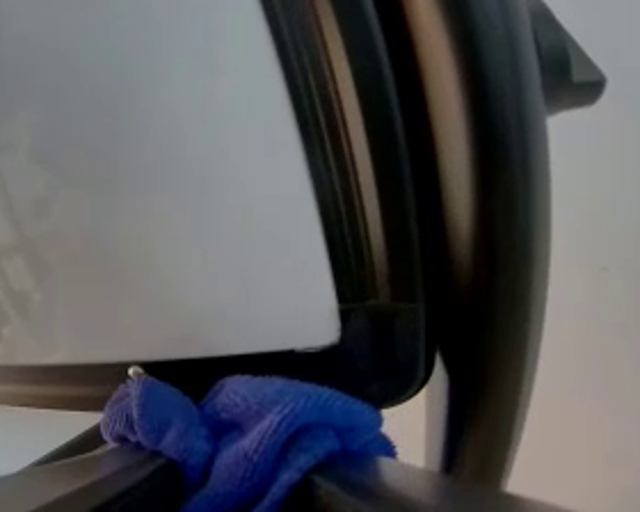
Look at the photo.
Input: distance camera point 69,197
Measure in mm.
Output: 74 millimetres.
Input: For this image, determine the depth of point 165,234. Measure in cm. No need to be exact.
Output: 8 centimetres.
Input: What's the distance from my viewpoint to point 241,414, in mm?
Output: 88 millimetres.
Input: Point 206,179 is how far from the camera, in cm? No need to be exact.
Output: 7 centimetres.
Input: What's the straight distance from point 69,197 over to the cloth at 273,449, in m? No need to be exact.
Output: 0.09 metres.
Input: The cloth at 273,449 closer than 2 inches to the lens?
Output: No.
